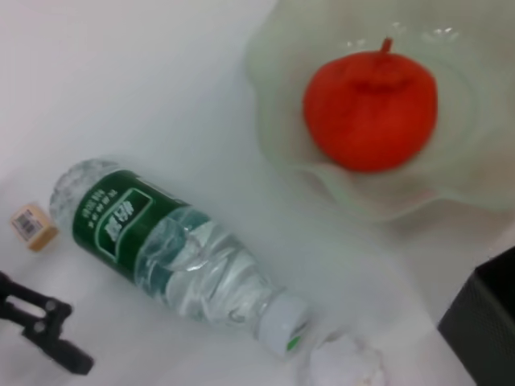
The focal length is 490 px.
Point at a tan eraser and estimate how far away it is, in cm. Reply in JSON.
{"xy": [32, 226], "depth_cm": 35.3}
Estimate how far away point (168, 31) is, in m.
0.43
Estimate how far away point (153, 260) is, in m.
0.28
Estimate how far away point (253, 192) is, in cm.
34.6
